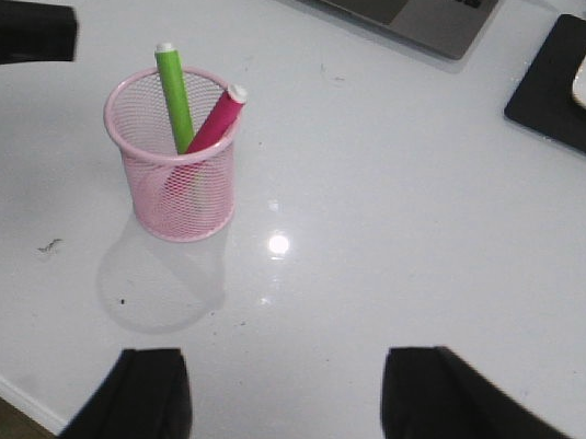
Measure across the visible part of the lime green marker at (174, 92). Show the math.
True size: about 6.9 cm
Edges: (164, 44), (187, 147)
Apparent size = sqrt((187 - 164)^2 + (147 - 44)^2) = 106 px
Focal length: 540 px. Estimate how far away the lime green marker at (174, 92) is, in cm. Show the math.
Distance = focal length * true size / apparent size = 540 * 6.9 / 106 = 35.2 cm
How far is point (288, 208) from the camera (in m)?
0.45
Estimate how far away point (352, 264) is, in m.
0.42
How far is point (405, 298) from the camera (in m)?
0.41
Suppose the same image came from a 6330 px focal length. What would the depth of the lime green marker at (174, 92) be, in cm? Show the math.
Distance = focal length * true size / apparent size = 6330 * 6.9 / 106 = 412.0 cm
